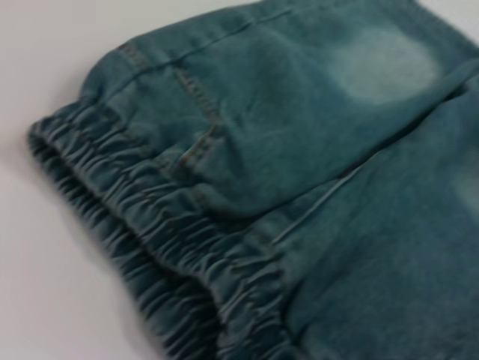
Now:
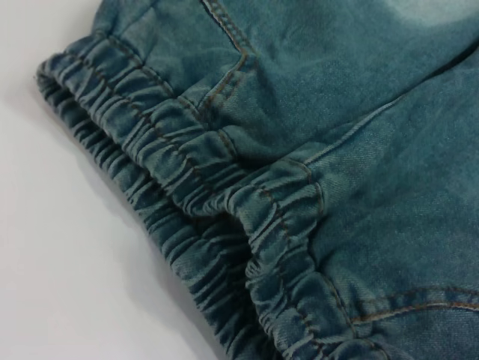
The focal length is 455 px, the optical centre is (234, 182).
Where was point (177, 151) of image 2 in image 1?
[153, 204]
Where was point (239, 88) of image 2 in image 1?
[210, 151]
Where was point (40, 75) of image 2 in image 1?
[31, 135]
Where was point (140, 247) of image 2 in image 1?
[114, 293]
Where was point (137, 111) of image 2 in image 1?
[117, 169]
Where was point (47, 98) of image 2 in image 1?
[36, 155]
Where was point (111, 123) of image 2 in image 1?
[93, 179]
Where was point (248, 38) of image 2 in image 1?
[218, 109]
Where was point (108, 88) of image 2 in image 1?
[92, 149]
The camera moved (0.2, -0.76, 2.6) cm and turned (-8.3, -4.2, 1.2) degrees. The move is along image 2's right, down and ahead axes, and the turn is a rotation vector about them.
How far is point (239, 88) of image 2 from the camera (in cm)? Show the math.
In image 1: (210, 151)
Lens distortion: small
With the camera's turn undone = (210, 151) rotated by (8.3, 4.2, -1.2) degrees = (242, 84)
Parallax in y = 84 − 88 = -4 px, too small to triangulate
Depth ≈ 24.1 cm
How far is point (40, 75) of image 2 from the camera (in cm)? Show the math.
In image 1: (31, 135)
Lens distortion: small
With the camera's turn undone = (31, 135) rotated by (8.3, 4.2, -1.2) degrees = (64, 73)
Parallax in x = 64 − 40 = 24 px
Pixels from centre = 64 − 234 = -170 px
Depth = (focal length × move right − pixels from centre × move ahead) / parallax = (455 × 0.2 − (-170) × 2.6) / 24 = (91 − (-442)) / 24 = 533 / 24 = 22.2 cm
